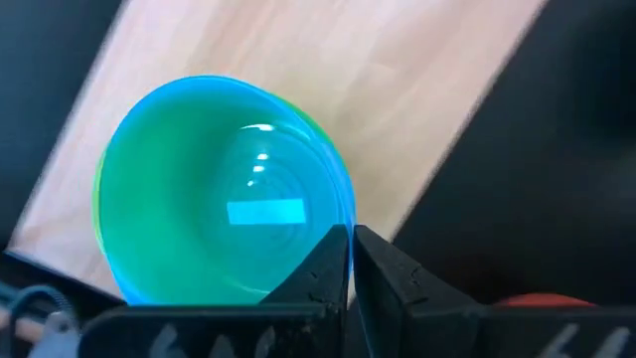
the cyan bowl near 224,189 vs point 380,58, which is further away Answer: point 380,58
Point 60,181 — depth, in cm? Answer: It's about 18.5 centimeters away.
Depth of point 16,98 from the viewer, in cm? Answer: The depth is 21.0 centimeters.
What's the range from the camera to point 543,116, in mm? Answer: The camera is 239 millimeters from point 543,116.
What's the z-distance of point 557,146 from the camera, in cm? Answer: Roughly 24.4 centimeters from the viewpoint.
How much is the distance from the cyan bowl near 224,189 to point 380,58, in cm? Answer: 11.4 centimeters or so.
